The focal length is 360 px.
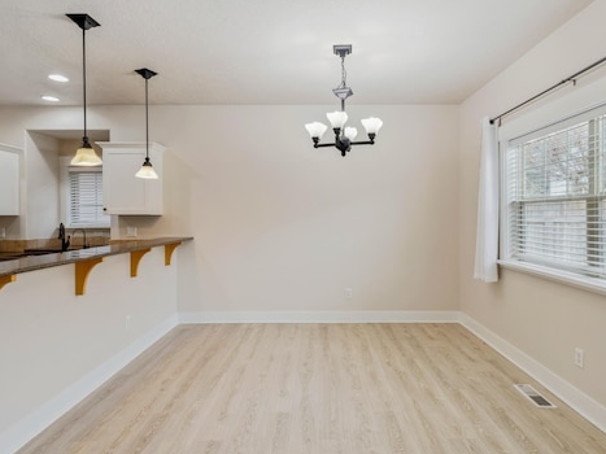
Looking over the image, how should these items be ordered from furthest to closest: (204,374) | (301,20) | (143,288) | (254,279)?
(254,279), (143,288), (204,374), (301,20)

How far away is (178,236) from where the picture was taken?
4667 millimetres

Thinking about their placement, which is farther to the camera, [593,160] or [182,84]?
[182,84]

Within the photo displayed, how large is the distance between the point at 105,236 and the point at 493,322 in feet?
16.2

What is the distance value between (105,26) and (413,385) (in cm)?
355

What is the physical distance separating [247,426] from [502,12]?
3.23 metres

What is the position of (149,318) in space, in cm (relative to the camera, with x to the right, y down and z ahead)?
(-160, 96, 400)

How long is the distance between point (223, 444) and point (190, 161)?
336cm

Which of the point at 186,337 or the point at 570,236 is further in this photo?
the point at 186,337

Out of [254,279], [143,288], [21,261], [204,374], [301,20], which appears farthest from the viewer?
[254,279]

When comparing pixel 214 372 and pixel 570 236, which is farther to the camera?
pixel 214 372

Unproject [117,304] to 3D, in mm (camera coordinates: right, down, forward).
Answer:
(-1625, 678, 3367)

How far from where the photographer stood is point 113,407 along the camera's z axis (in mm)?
2663

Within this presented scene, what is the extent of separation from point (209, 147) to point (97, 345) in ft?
8.33

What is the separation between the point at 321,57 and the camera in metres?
3.15

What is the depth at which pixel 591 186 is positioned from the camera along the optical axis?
2332 millimetres

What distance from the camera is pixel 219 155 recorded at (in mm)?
4621

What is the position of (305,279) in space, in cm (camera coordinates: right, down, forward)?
(5, 66, 459)

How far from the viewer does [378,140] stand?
449 cm

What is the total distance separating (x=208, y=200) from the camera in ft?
15.2

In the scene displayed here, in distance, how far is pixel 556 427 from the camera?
2.18 metres

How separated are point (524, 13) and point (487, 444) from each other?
2.79 metres

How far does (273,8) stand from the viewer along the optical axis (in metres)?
2.43
